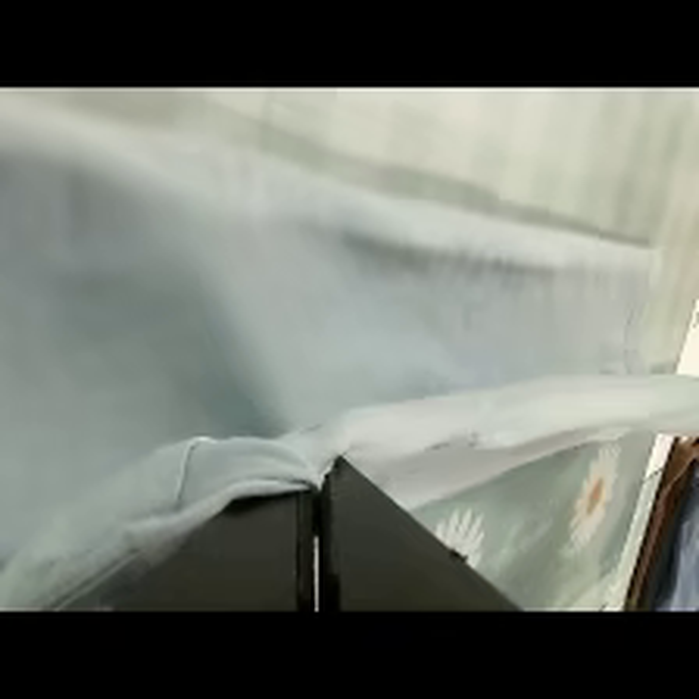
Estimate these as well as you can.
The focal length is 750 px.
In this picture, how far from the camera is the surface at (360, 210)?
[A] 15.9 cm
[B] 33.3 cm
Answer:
[B] 33.3 cm
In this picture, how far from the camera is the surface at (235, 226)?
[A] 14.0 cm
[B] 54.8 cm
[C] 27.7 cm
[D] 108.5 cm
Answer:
[C] 27.7 cm
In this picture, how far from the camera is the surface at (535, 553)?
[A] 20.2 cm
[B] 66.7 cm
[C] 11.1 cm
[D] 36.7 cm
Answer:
[B] 66.7 cm
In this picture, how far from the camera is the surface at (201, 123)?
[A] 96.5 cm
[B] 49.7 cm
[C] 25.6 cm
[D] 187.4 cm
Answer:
[C] 25.6 cm
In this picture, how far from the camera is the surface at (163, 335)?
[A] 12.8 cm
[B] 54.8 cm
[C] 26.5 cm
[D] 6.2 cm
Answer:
[C] 26.5 cm
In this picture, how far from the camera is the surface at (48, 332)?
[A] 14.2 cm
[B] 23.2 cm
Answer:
[B] 23.2 cm
